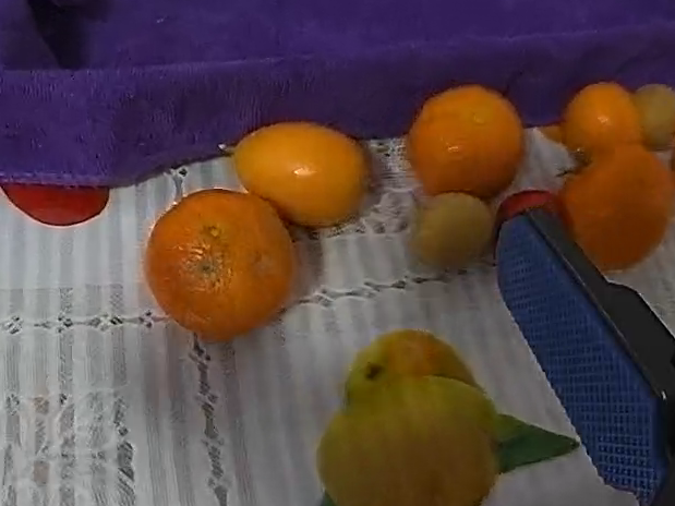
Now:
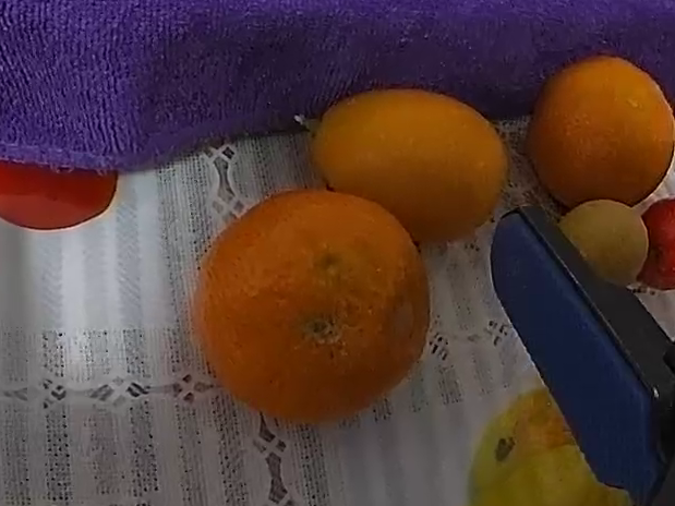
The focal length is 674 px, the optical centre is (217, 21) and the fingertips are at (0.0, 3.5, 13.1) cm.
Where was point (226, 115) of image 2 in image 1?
[175, 147]
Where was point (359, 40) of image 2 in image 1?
[260, 93]
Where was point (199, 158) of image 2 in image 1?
[162, 176]
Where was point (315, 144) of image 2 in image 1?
[235, 163]
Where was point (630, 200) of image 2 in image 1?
[484, 194]
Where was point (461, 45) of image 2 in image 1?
[351, 86]
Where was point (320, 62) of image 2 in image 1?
[232, 109]
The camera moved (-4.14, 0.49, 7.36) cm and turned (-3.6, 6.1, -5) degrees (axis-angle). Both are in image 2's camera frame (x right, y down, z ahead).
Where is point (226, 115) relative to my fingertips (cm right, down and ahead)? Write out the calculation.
Match in image 1: (175, 147)
Lens distortion: small
Without the rotation = (175, 147) rotated by (3.6, -6.1, 5) degrees = (94, 98)
Shift in x = 94 - 226 = -132 px
Pixels from centre = 94 - 217 = -123 px
Depth = (focal length * move right - pixels from centre * move ahead) / shift = (674 * (-4.14) - (-123) * 7.36) / (-132) = (-2790.36 - (-905.28)) / (-132) = -1885.08 / (-132) = 14.3 cm
Right of the camera = (x - centre x) * depth / focal length = (226 - 217) * 14.3 / 674 = 0.2 cm
Down from the camera = (y - centre y) * depth / focal length = (115 - 21) * 14.3 / 674 = 2.0 cm
From the fingertips = (right, down, depth) - fingertips = (0.2, 2.0, 14.3) - (0.0, 3.5, 13.1) = (0.2, -1.5, 1.2) cm
Is that point where the fingertips would close? maybe
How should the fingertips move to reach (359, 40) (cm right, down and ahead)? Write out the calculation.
Match in image 1: (260, 93)
Lens distortion: small
Without the rotation = (260, 93) rotated by (3.6, -6.1, 5) degrees = (184, 51)
Shift in x = 184 - 359 = -175 px
Pixels from centre = 184 - 217 = -33 px
Depth = (focal length * move right - pixels from centre * move ahead) / shift = (674 * (-4.14) - (-33) * 7.36) / (-175) = (-2790.36 - (-242.88)) / (-175) = -2547.48 / (-175) = 14.6 cm
Right of the camera = (x - centre x) * depth / focal length = (359 - 217) * 14.6 / 674 = 3.1 cm
Down from the camera = (y - centre y) * depth / focal length = (40 - 21) * 14.6 / 674 = 0.4 cm
From the fingertips = (right, down, depth) - fingertips = (3.1, 0.4, 14.6) - (0.0, 3.5, 13.1) = (3.1, -3.1, 1.5) cm
Is that point where the fingertips would close? no
